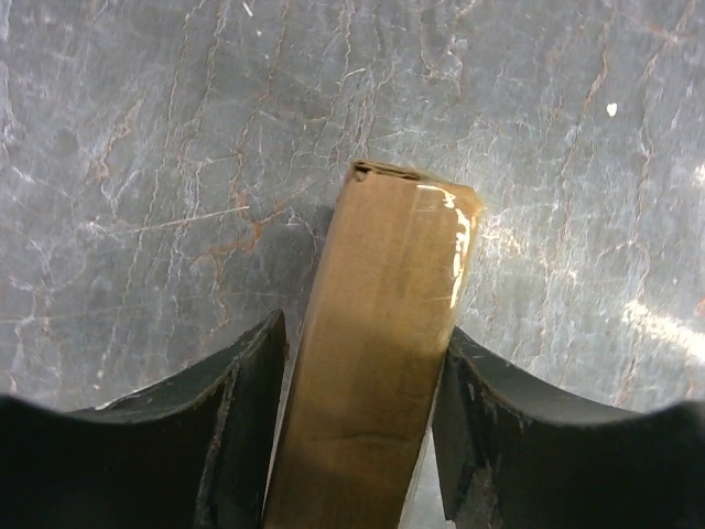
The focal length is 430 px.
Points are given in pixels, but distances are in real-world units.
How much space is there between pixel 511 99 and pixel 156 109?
192 mm

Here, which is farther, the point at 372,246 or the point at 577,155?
the point at 577,155

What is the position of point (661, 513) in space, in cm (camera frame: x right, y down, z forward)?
(2.8, 2.3, 4.0)

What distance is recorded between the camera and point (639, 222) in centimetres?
25.5

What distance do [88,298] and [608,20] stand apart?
0.33m

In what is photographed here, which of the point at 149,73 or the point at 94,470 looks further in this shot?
the point at 149,73

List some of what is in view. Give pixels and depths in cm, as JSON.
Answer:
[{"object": "brown cardboard box", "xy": [391, 254], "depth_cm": 10.3}]

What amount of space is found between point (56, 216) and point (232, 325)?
0.10m

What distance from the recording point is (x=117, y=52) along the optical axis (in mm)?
217

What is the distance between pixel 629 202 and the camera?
25.3cm

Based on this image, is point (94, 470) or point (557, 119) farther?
point (557, 119)

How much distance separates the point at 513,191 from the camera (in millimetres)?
245

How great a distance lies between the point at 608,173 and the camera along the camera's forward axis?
0.25 m

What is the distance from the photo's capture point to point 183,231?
0.740 feet

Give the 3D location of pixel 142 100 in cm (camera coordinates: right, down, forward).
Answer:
(-11.1, -8.5, 22.0)

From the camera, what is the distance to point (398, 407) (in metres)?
0.10

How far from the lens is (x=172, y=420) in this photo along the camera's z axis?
0.06 metres

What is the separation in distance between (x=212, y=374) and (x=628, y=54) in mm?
285
